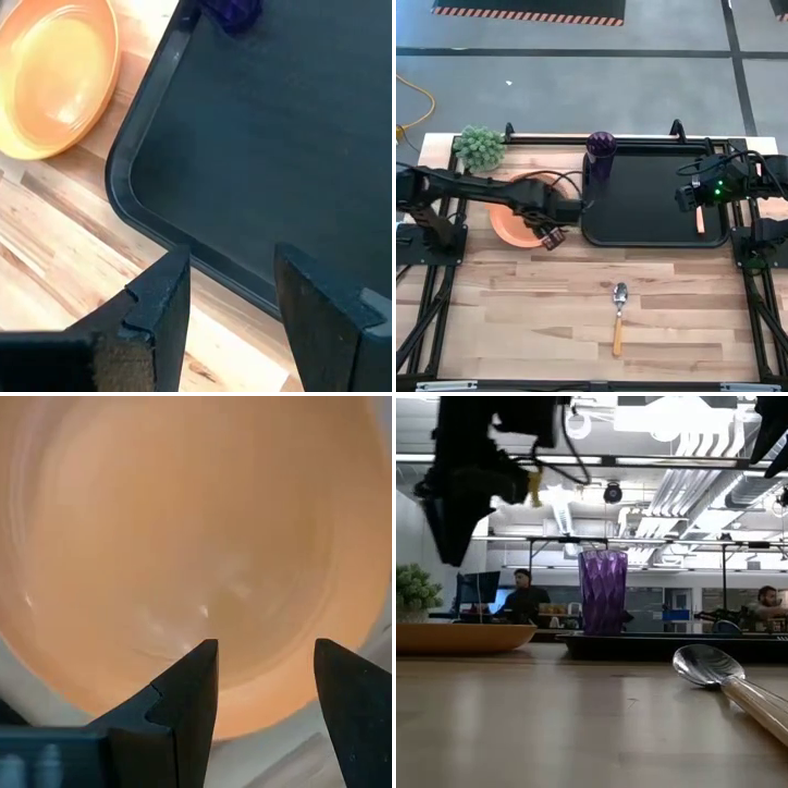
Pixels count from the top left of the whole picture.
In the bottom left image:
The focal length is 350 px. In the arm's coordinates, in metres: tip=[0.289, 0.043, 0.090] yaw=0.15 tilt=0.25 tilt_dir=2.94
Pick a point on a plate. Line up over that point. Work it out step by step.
Plate: pixel (170, 548)
Spot straight below the gripper: (297, 586)
Error right in the image ≈ -0.078 m
Error up in the image ≈ 0.019 m
Image right, in the arm's axes = (cos(yaw), sin(yaw)) = (cos(0.15), sin(0.15)) = (0.989, 0.149)
Image up, in the arm's axes = (-sin(yaw), cos(yaw)) = (-0.149, 0.989)
Move = error right × image right + error up × image up = -0.078 × (0.989, 0.149) + 0.019 × (-0.149, 0.989) = (-0.080, 0.007) m
Target = tip + move = (0.289, 0.043) + (-0.080, 0.007) = (0.209, 0.050) m
Distance to move = √((-0.080)² + 0.007²) = 0.080 m
Lined up to begin with (within 0.02 m)? 0.080 ≥ 0.02, so no
